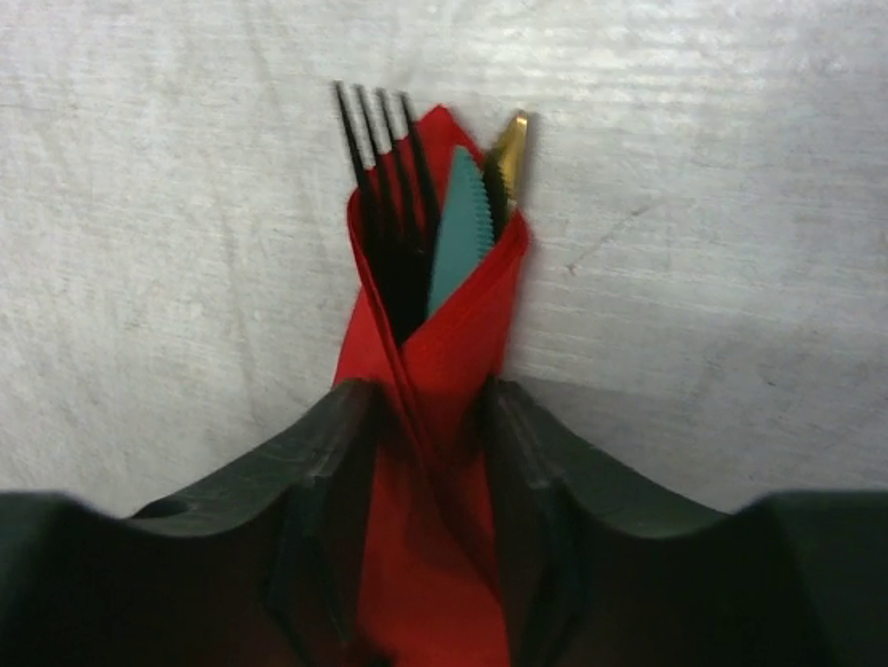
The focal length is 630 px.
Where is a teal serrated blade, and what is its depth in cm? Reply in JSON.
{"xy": [468, 230], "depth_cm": 13.6}
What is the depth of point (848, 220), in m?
0.109
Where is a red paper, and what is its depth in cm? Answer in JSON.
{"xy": [431, 619], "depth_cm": 16.5}
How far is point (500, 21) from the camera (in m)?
0.132
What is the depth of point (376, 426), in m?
0.146
